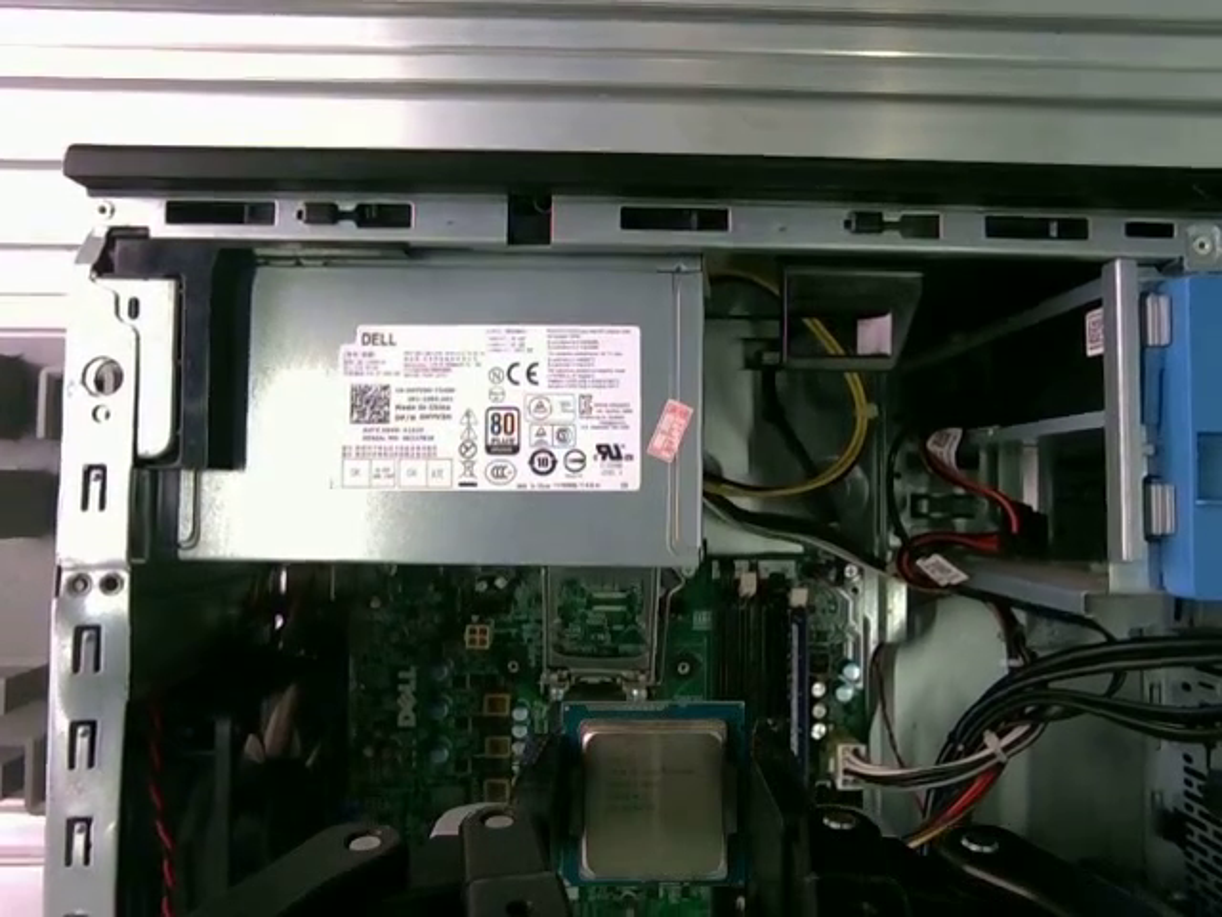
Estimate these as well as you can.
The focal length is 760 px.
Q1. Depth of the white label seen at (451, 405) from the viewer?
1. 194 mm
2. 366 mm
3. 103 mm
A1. 1

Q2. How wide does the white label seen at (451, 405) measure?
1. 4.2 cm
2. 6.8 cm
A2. 1

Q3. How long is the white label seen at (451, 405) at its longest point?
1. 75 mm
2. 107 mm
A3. 1

